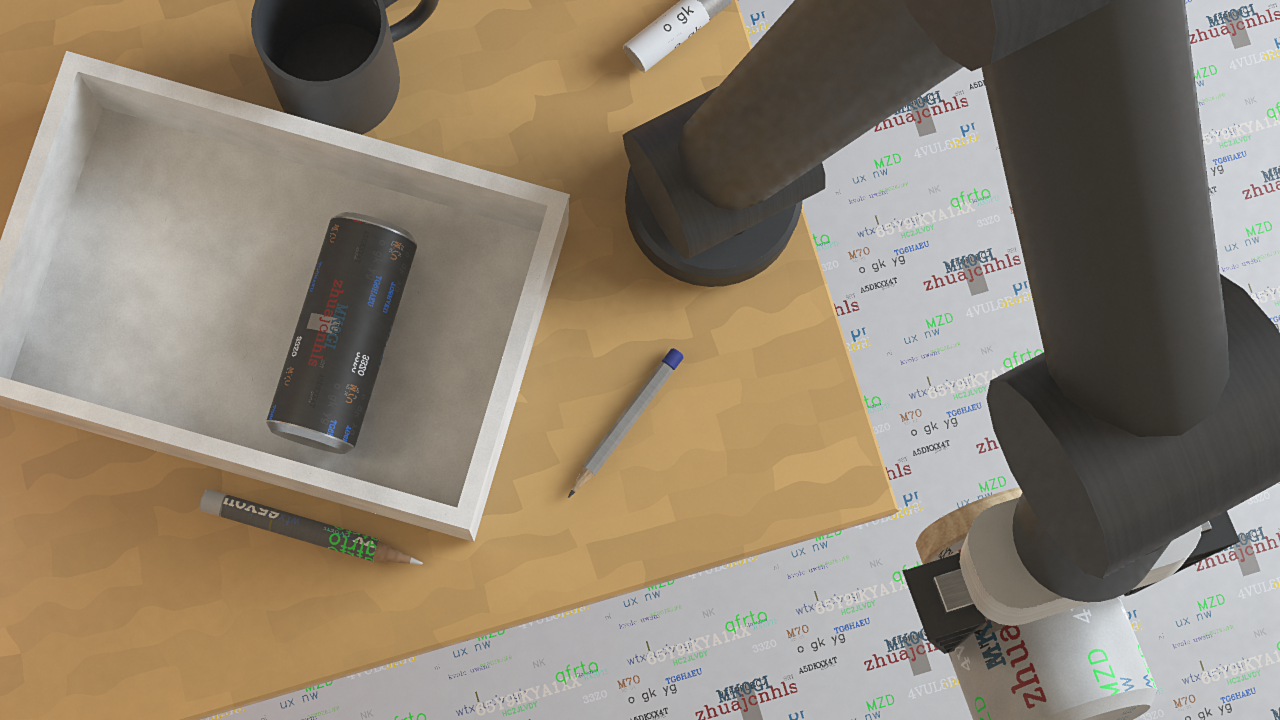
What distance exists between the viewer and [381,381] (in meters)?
1.267

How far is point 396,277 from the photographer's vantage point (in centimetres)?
123.7

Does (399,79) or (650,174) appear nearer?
(650,174)

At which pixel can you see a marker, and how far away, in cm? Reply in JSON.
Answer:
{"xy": [300, 528], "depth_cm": 124.0}

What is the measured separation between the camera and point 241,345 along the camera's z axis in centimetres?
126.8

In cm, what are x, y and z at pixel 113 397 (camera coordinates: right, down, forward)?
(-31.1, 2.2, 125.9)

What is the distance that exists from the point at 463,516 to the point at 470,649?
0.984 metres

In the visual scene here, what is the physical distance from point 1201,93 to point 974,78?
24.5 centimetres

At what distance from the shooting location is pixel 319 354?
1.215m

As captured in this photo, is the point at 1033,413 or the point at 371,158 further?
the point at 371,158

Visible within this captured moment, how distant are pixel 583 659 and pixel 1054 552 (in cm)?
133.8

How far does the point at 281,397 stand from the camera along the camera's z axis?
47.98 inches

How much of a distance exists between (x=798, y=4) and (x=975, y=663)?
355 millimetres

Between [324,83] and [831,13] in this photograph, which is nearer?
[831,13]

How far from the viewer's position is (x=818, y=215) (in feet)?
7.337

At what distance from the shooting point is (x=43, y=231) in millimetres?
1241

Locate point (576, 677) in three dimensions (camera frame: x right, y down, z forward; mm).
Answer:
(-64, 320, 2143)

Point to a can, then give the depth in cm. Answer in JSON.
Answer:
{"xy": [342, 333], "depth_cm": 121.8}

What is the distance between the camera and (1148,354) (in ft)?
2.282
